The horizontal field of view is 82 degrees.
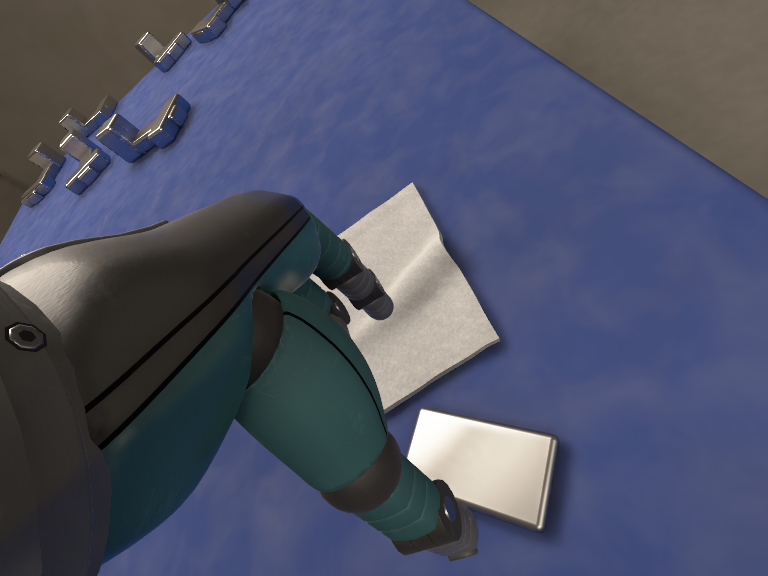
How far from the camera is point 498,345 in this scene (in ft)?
0.96

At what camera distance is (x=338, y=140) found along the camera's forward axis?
55.0 cm

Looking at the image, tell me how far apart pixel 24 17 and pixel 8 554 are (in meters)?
3.68

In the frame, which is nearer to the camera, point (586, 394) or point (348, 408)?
point (348, 408)

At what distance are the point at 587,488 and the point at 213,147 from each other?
2.563 ft

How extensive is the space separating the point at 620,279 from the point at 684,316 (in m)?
0.04

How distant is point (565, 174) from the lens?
1.085 ft

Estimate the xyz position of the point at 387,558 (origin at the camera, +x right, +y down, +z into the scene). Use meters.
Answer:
(0.002, 0.160, 0.262)

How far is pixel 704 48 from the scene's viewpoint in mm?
1275

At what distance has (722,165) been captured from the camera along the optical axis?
107.7 cm

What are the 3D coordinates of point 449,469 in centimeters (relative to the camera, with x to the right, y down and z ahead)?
(3.8, 10.6, 26.0)

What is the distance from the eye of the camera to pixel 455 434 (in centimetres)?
26.9

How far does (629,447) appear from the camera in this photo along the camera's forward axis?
0.733 ft

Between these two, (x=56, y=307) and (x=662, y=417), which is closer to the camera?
(x=56, y=307)

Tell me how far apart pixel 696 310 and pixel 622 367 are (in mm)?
48

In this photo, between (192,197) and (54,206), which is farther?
(54,206)

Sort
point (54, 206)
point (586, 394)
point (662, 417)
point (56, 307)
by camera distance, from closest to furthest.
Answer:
point (56, 307) → point (662, 417) → point (586, 394) → point (54, 206)

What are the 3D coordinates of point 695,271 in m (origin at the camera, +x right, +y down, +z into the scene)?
(0.173, -0.009, 0.247)

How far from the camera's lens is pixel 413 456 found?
0.908ft

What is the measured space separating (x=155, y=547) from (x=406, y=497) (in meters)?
0.37

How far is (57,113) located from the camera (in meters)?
2.99

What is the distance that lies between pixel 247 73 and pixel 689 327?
91.8 centimetres

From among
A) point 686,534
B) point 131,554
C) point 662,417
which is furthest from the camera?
point 131,554
